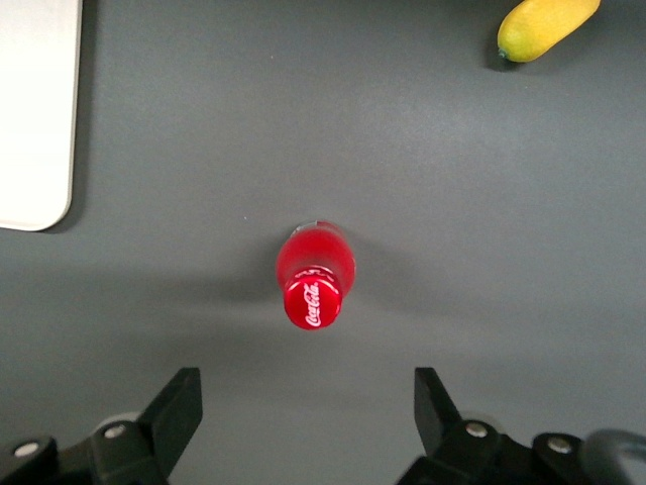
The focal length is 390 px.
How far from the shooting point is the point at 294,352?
1.214ft

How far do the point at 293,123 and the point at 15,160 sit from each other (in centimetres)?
24.5

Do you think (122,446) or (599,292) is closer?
(122,446)

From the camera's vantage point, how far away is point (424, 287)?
36.7 cm

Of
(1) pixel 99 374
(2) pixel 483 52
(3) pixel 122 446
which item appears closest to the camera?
(3) pixel 122 446

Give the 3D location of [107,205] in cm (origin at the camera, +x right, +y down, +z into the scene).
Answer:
(-19.8, -3.4, 34.7)

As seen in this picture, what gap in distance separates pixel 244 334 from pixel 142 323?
0.095 m

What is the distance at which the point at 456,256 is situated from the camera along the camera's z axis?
14.36 inches

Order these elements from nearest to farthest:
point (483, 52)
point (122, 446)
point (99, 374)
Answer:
point (122, 446)
point (483, 52)
point (99, 374)

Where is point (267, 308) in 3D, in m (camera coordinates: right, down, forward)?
(-0.056, 0.061, 0.364)

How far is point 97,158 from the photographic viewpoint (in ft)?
1.123

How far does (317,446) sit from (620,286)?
335mm

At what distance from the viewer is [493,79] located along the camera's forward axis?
0.347m

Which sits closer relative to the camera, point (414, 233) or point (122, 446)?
point (122, 446)

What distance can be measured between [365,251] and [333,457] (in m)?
0.209

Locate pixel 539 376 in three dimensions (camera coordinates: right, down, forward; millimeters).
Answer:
(210, 132, 383)

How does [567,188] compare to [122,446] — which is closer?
[122,446]

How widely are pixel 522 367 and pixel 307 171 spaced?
0.283m

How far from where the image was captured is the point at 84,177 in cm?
34.4

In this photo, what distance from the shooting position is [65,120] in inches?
13.16

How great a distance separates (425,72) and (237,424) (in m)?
0.374

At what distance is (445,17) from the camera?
339 mm

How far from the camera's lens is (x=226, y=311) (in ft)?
1.191
